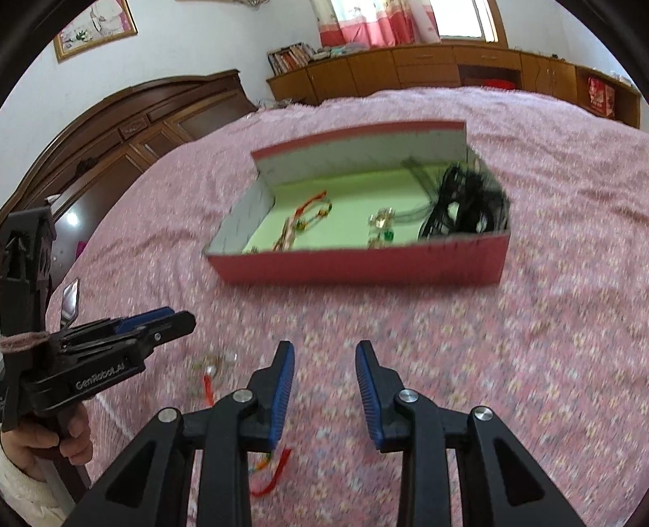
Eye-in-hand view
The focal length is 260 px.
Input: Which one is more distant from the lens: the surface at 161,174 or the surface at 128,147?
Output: surface at 128,147
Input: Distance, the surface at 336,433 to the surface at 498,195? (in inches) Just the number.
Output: 8.1
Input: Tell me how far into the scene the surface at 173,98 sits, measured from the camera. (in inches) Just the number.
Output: 41.9
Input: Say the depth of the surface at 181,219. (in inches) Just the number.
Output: 18.4
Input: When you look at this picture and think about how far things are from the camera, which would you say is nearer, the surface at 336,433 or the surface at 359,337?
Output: surface at 336,433
